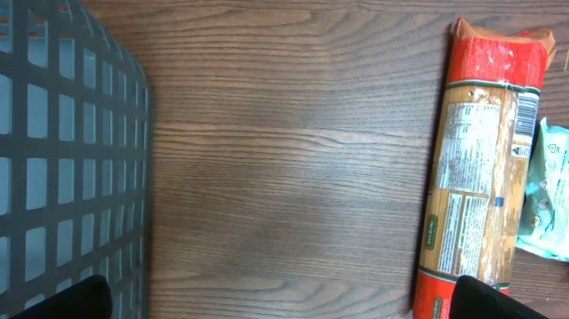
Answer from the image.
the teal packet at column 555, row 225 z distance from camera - 11.5in
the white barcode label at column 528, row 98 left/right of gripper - right
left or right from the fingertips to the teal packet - right
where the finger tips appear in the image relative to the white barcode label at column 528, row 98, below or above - below
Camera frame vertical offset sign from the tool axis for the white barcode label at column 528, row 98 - up
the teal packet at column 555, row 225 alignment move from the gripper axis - right by 10.1in / down by 3.7in
